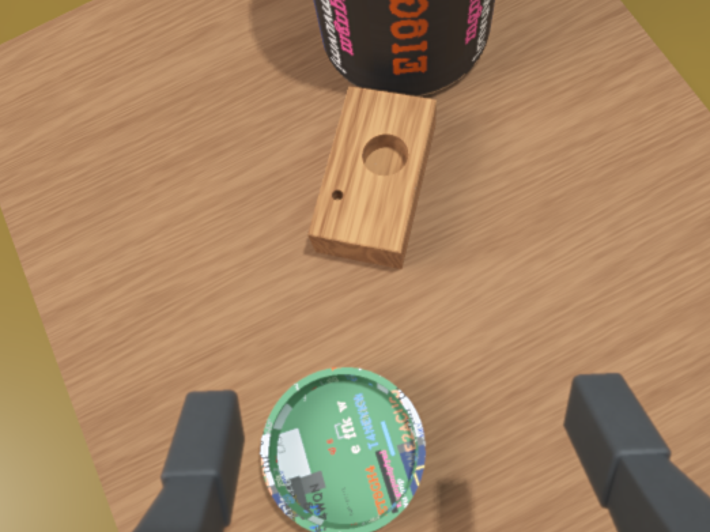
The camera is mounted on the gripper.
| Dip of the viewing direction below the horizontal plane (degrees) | 70 |
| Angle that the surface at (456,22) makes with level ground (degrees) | 90 |
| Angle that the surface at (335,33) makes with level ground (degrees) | 90 |
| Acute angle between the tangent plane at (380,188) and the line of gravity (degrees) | 90 |
